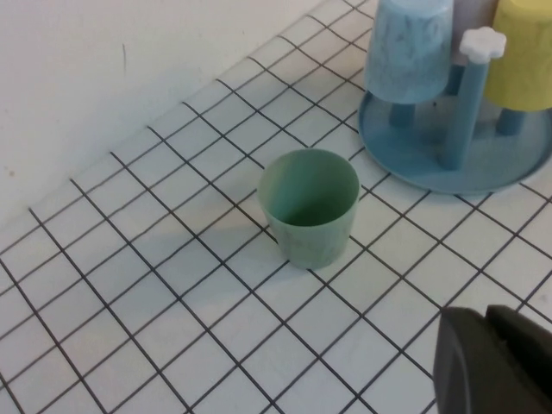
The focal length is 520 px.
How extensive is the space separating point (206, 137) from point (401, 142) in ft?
0.685

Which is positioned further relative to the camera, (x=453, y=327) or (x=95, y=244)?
(x=95, y=244)

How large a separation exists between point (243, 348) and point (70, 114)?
289 millimetres

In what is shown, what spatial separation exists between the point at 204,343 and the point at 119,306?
0.294ft

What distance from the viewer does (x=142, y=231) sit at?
20.15 inches

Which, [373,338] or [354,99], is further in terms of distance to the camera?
[354,99]

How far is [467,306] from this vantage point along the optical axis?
422 millimetres

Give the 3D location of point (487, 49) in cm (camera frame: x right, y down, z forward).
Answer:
(15.5, -12.0, 38.1)

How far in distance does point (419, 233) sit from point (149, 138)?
31.1 centimetres

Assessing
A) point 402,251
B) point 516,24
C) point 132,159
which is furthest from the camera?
point 132,159

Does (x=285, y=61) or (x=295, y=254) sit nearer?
(x=295, y=254)

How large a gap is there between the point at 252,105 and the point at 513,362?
1.747 ft

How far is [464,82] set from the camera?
1.368ft

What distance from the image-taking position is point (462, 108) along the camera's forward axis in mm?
436

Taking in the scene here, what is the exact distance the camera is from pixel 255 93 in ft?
1.984

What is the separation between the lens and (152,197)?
535 mm

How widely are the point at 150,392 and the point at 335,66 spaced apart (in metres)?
0.409

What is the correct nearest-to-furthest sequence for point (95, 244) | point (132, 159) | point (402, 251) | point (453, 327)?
point (453, 327), point (402, 251), point (95, 244), point (132, 159)

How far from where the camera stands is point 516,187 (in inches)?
18.96

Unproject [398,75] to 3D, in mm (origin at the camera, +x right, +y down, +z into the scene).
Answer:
(107, -120, 451)

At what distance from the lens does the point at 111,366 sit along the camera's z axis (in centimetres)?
43.4

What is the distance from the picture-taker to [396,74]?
1.477 ft

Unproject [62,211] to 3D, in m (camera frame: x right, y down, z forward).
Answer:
(-0.216, -0.003, 0.539)
